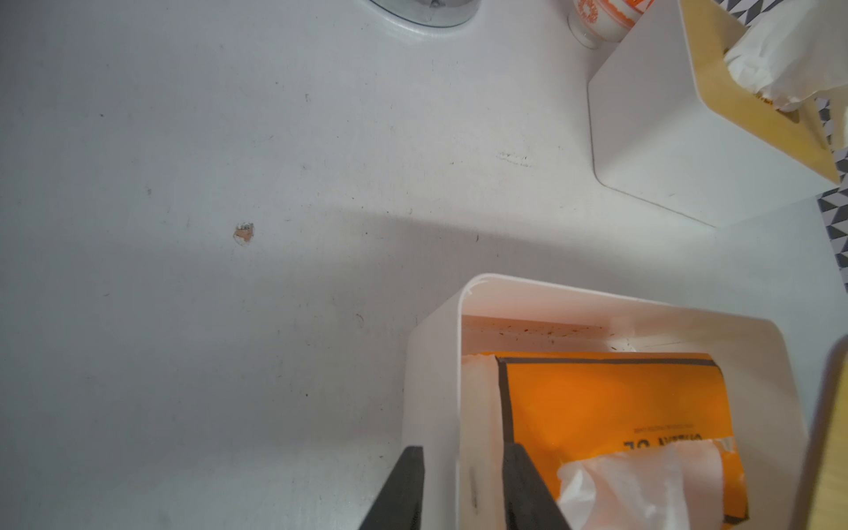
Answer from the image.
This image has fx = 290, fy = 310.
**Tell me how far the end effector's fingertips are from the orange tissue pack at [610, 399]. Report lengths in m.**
0.083 m

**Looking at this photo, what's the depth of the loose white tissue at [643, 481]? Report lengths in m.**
0.111 m

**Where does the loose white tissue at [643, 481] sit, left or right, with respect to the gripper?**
Right

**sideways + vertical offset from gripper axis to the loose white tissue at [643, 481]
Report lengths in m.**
Right: 0.071 m / down: 0.023 m

